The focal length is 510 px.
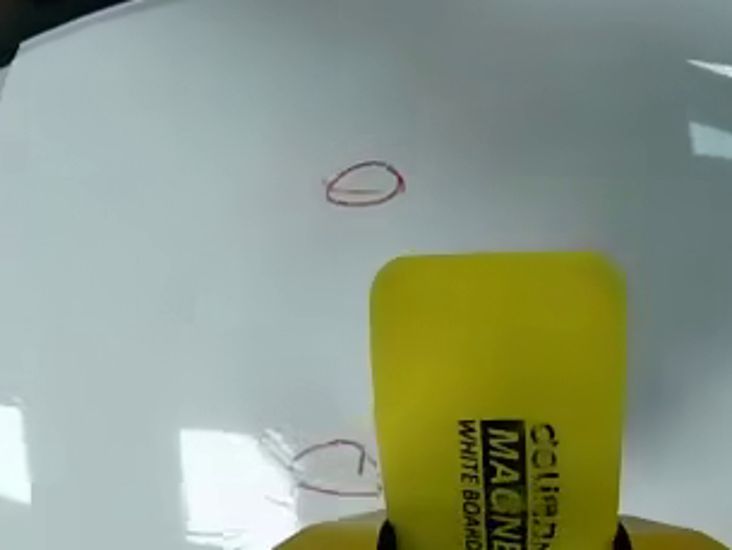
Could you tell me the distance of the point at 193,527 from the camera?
0.254 m

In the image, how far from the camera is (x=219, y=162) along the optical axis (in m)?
0.284

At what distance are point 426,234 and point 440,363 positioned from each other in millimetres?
171

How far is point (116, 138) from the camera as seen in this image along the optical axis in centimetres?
30.5

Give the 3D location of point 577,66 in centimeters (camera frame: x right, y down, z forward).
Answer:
(11.3, -12.2, 25.3)

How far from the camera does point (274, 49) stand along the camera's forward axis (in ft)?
0.954

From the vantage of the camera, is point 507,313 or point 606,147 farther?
point 606,147

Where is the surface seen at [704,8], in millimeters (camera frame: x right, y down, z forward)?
(207, -184, 244)

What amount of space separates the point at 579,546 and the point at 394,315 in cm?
5.5

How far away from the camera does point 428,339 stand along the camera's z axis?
0.287 ft

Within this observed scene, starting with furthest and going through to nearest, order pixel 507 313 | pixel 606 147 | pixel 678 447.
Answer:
1. pixel 606 147
2. pixel 678 447
3. pixel 507 313

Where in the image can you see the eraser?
[498, 462]

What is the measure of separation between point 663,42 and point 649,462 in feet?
0.811

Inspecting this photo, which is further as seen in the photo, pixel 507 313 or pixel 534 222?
pixel 534 222

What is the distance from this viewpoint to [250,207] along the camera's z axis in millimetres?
275

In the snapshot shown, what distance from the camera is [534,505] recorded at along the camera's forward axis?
3.16 inches

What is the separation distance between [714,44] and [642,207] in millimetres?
133

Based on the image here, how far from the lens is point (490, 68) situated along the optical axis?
262mm
